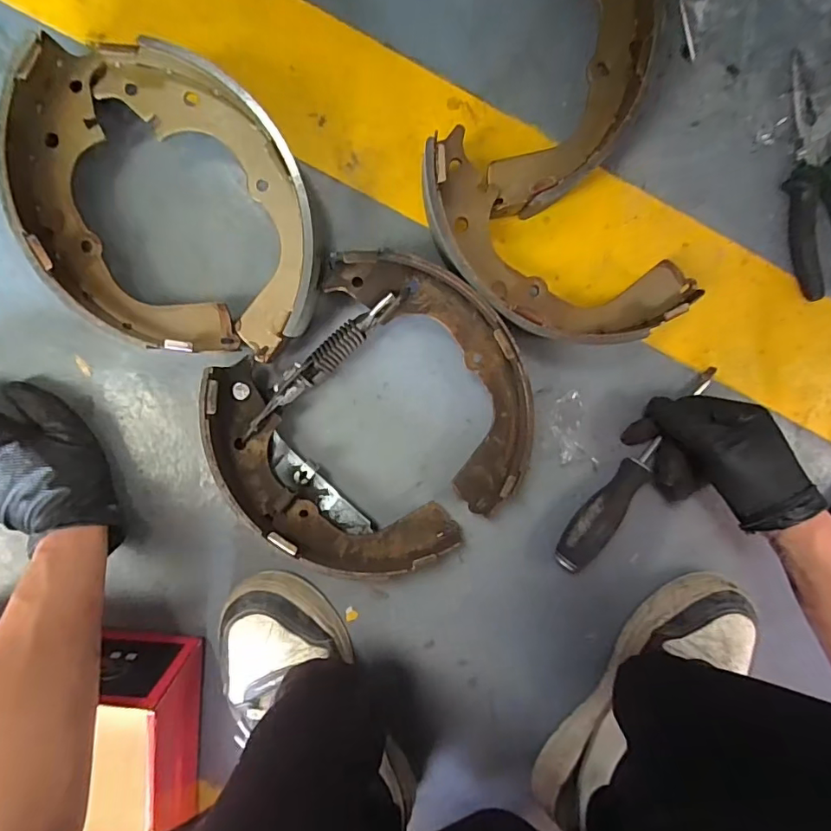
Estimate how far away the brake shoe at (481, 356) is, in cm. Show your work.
Edges: (349, 250), (511, 495)
Physical size across the view: about 23.8 cm
Size in the image = sqrt((511 - 349)^2 + (495 - 250)^2) = 294 px
Focal length: about 500 px
Depth = focal length * physical size / size in the image = 500 * 23.8 / 294 = 40.5 cm
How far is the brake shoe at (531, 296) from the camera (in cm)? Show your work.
Edges: (426, 142), (687, 310)
Physical size across the view: about 24.6 cm
Size in the image = sqrt((687 - 426)^2 + (310 - 142)^2) = 310 px
Depth = focal length * physical size / size in the image = 500 * 24.6 / 310 = 39.7 cm
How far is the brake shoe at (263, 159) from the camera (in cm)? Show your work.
Edges: (139, 39), (308, 323)
Physical size across the view: about 24.9 cm
Size in the image = sqrt((308 - 139)^2 + (323 - 39)^2) = 330 px
Depth = focal length * physical size / size in the image = 500 * 24.9 / 330 = 37.7 cm
